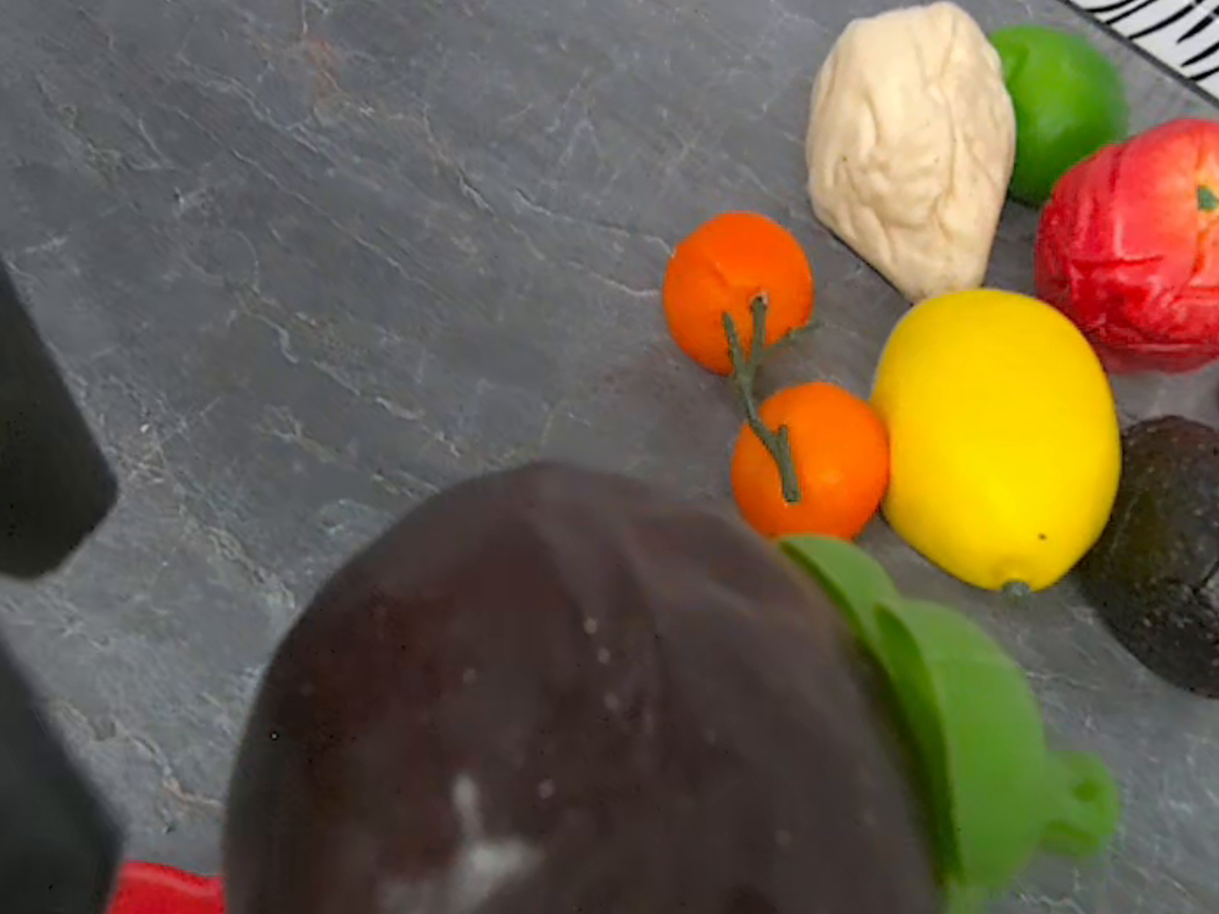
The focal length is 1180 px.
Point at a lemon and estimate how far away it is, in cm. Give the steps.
Pixel: (995, 442)
Endpoints: (980, 289), (1016, 587)
Apparent size = √((1016 - 980)² + (587 - 289)²) = 300 px
True size ≈ 7.6 cm
Distance from the camera = focal length · true size / apparent size = 1180 · 7.6 / 300 = 29.9 cm
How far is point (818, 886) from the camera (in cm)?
7.4
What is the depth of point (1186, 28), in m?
0.536
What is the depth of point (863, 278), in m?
0.397
